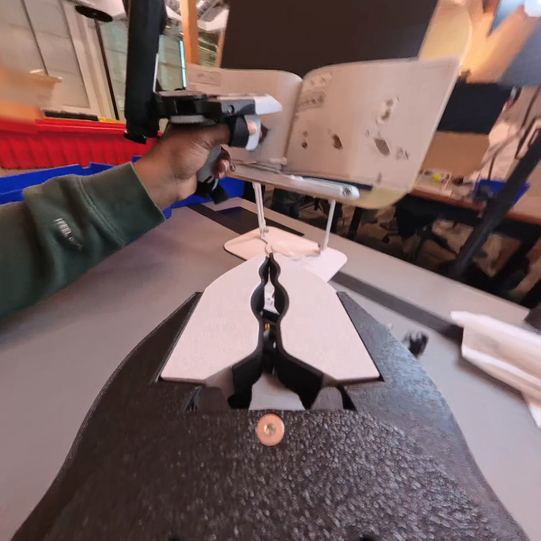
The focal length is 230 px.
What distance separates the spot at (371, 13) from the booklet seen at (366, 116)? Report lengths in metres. about 0.145 metres
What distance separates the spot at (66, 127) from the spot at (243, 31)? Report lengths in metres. about 0.551 metres
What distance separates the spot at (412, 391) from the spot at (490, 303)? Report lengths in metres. about 0.484 metres
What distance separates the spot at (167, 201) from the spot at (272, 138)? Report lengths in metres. about 0.179 metres
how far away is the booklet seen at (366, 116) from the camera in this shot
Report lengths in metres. about 0.261 metres
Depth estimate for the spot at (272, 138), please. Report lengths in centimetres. about 33.6 centimetres
